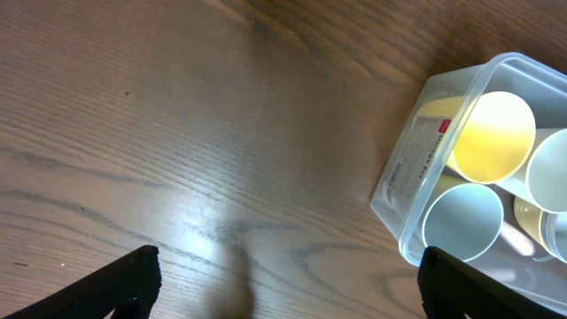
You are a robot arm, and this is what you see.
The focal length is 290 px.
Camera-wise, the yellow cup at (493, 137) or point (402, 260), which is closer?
The yellow cup at (493, 137)
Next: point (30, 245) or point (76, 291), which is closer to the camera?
Point (76, 291)
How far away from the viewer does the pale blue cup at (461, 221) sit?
28.2 centimetres
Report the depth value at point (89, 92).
27.3 centimetres
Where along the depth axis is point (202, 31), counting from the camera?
27.2 centimetres
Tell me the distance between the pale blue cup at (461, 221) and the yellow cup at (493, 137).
8.6 centimetres
